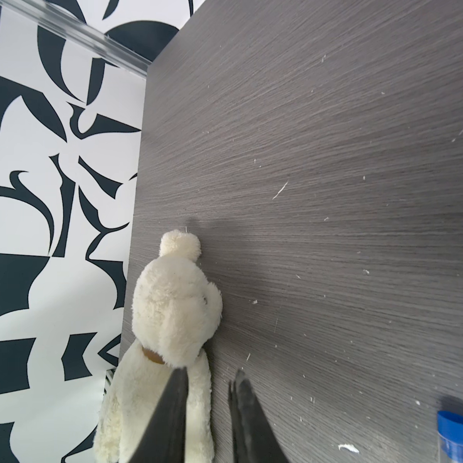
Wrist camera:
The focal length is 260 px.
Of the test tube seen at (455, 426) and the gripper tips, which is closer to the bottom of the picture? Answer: the test tube seen at (455, 426)
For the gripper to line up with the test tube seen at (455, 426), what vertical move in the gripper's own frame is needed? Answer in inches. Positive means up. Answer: -2.7
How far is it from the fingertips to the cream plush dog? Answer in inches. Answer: 6.8
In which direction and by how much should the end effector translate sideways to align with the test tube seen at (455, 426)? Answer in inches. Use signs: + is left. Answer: -5.3
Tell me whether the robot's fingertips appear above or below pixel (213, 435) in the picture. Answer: above
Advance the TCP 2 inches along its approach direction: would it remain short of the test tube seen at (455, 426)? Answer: no
